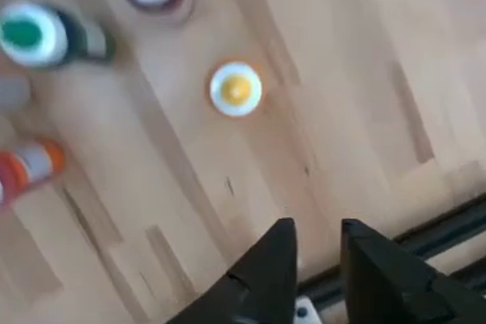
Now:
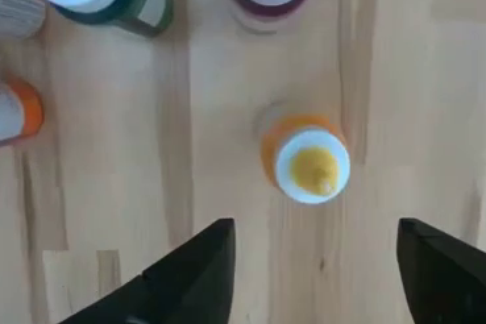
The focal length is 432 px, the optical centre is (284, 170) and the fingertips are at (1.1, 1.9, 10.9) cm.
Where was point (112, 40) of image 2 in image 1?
[81, 78]
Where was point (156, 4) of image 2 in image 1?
[97, 38]
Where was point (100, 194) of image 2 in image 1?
[126, 190]
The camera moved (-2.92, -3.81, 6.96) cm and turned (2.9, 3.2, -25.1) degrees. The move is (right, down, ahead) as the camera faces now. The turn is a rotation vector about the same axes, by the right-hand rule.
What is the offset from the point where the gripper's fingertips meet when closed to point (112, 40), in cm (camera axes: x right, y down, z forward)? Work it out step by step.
In image 1: (81, 78)
Lens distortion: small
With the camera's turn undone = (81, 78) rotated by (-2.9, -3.2, 25.1) degrees = (110, 15)
Shift in y = 15 - 40 = -25 px
Pixels from centre = 15 - 170 = -155 px
Depth = (focal length * move down - pixels from centre * move ahead) / shift = (432 * (-3.81) - (-155) * 6.96) / (-25) = (-1645.92 - (-1078.8)) / (-25) = -567.12 / (-25) = 22.7 cm
Right of the camera = (x - centre x) * depth / focal length = (112 - 284) * 22.7 / 432 = -9.0 cm
Down from the camera = (y - centre y) * depth / focal length = (40 - 170) * 22.7 / 432 = -6.8 cm
Offset = (right, down, depth) - fingertips = (-9.0, -6.8, 22.7) - (1.1, 1.9, 10.9) = (-10.1, -8.7, 11.8) cm
Would the fingertips close on that exact spot? no
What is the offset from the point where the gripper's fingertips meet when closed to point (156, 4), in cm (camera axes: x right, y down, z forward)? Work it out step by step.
In image 1: (97, 38)
Lens distortion: small, but the point shifts too little to triangulate reliably
Depth by eye ≈ 18.6 cm
Right of the camera = (x - centre x) * depth / focal length = (156 - 284) * 18.6 / 432 = -5.5 cm
Down from the camera = (y - centre y) * depth / focal length = (4 - 170) * 18.6 / 432 = -7.1 cm
Offset = (right, down, depth) - fingertips = (-5.5, -7.1, 18.6) - (1.1, 1.9, 10.9) = (-6.6, -9.0, 7.7) cm
Would the fingertips close on that exact spot? no
